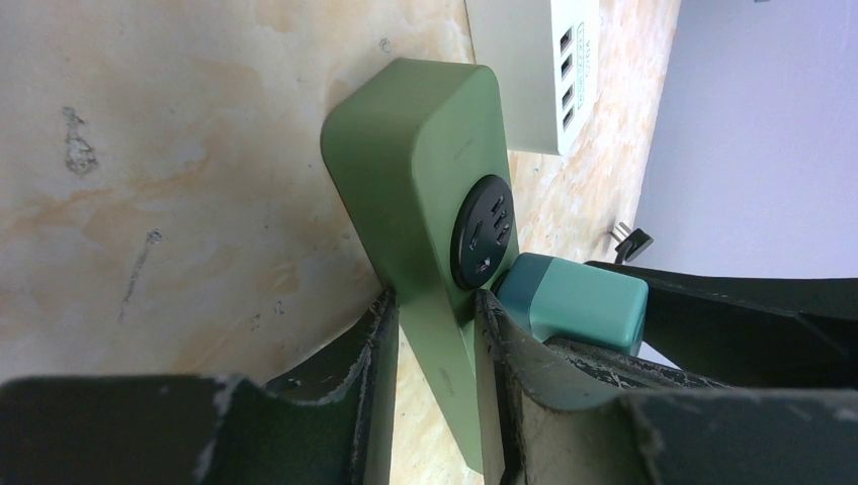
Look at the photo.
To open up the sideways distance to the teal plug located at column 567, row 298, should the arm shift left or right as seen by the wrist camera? Left
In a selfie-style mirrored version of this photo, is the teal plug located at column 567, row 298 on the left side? Yes
